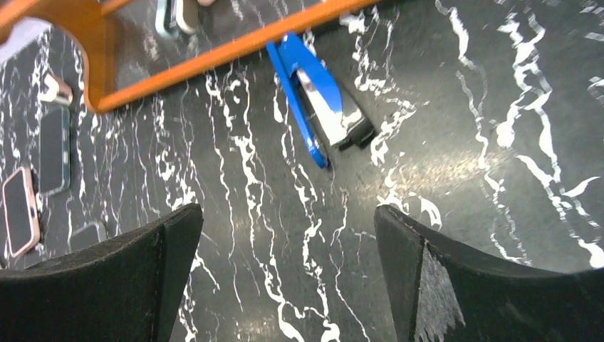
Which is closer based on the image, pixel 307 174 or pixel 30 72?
pixel 307 174

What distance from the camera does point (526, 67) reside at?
0.843 ft

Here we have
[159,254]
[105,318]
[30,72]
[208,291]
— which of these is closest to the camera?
[105,318]

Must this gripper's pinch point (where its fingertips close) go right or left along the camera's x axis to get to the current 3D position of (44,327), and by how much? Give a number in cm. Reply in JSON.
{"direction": "left", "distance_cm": 4.3}

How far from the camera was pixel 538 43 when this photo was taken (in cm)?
25.6

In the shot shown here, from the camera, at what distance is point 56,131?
0.53 metres

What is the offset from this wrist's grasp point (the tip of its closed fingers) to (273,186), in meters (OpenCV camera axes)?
(-0.024, -0.004, 0.195)

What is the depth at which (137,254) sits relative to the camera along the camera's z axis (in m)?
0.09

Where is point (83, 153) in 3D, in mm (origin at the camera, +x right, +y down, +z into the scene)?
(-362, -34, 506)

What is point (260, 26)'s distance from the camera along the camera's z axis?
14.91 inches

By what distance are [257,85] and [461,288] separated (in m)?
0.34

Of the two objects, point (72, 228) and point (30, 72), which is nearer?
point (72, 228)

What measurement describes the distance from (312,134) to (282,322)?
0.20m

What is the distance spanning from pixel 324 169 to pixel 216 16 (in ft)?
0.87

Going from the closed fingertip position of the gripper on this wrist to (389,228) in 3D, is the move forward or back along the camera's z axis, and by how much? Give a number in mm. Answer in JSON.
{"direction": "back", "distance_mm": 24}

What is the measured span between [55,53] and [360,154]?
640mm

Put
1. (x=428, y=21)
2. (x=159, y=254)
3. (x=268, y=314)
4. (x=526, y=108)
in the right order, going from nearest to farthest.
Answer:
(x=159, y=254), (x=526, y=108), (x=428, y=21), (x=268, y=314)

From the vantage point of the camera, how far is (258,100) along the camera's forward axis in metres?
0.37

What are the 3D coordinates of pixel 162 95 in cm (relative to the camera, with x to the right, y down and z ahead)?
(-20.1, -11.3, 44.2)

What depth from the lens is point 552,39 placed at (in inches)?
9.91

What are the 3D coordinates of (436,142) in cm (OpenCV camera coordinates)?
(12.1, -2.8, 27.9)

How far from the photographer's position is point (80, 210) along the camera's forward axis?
48.9cm

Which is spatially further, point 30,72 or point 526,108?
point 30,72

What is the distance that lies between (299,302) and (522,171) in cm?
23.5

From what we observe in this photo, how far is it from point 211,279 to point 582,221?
357 millimetres

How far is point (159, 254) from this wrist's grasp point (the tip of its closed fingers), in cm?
6.2

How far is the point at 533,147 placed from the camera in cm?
24.8
